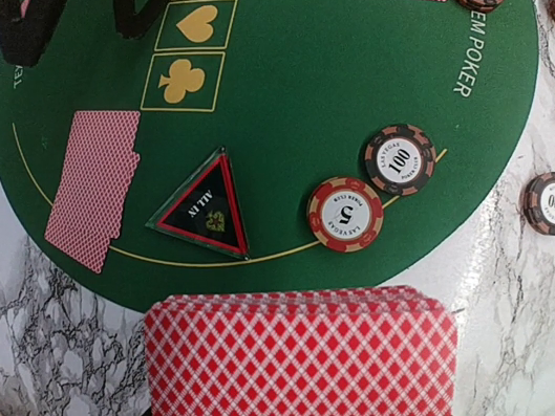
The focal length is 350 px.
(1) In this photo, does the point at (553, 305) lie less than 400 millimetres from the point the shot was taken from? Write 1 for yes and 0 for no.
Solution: 1
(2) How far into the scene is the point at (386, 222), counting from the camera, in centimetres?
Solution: approx. 19.6 centimetres
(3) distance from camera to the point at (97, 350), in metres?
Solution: approx. 0.225 metres
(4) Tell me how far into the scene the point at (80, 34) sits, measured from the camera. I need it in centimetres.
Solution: approx. 24.3 centimetres
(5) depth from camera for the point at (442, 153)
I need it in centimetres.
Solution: approx. 19.3 centimetres
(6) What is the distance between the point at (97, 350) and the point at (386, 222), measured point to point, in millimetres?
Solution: approx. 222 millimetres
